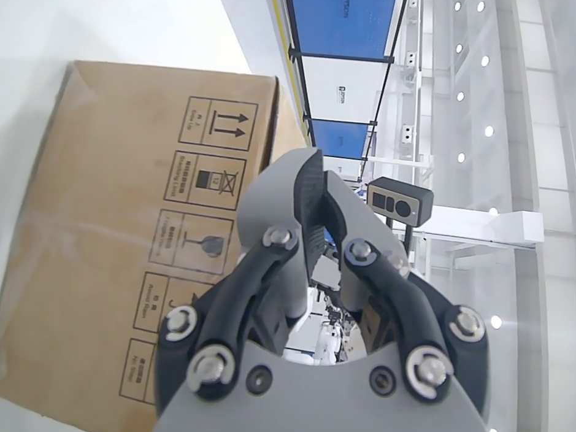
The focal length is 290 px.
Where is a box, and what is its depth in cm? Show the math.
Pixel: (149, 156)
Endpoints: (72, 425), (200, 71)
Apparent span = √((200 - 72)² + (425 - 71)²) = 376 px
Actual span ≈ 24.1 cm
Depth = focal length × actual span / apparent span = 290 × 24.1 / 376 = 18.6 cm
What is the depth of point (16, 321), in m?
0.174
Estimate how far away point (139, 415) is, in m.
0.161
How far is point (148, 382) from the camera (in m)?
0.164
